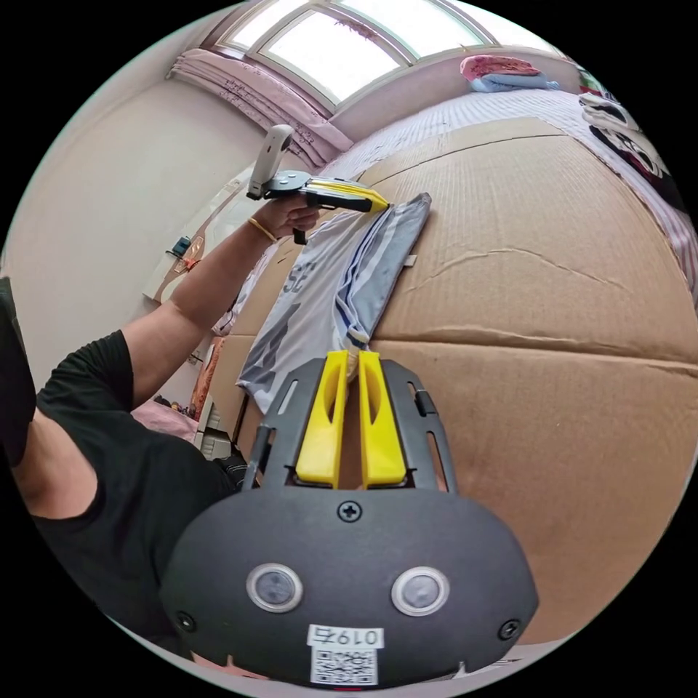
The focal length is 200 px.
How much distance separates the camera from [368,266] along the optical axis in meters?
0.428

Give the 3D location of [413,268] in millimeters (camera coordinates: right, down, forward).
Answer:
(123, -163, 356)

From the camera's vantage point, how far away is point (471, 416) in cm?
20.2

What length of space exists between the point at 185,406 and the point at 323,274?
7.521 feet

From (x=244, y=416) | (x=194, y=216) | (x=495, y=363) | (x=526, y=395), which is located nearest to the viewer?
(x=526, y=395)

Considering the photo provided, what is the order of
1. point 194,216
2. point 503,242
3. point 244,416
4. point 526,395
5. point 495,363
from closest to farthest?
point 526,395 < point 495,363 < point 503,242 < point 244,416 < point 194,216

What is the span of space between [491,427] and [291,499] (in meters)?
0.222

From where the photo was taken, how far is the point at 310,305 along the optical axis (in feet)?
1.770

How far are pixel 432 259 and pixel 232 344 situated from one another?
1.105 meters

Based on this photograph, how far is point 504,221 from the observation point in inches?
9.92

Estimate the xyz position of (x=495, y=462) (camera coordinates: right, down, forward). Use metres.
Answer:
(0.155, 0.113, 0.164)

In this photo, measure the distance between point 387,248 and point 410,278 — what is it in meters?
0.119

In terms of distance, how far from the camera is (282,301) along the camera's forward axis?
2.287ft

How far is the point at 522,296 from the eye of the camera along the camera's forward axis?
0.203 meters

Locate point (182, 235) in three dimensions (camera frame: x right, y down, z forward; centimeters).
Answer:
(-189.5, -135.7, 161.0)

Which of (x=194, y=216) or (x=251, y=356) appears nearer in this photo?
(x=251, y=356)

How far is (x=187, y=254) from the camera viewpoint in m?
1.652

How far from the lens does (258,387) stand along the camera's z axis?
569 mm

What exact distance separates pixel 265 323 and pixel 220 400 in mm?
504

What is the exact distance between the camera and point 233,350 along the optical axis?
99.0cm

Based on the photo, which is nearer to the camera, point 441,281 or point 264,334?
point 441,281

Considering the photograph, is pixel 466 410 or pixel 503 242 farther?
pixel 503 242

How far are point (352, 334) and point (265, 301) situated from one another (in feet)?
2.519
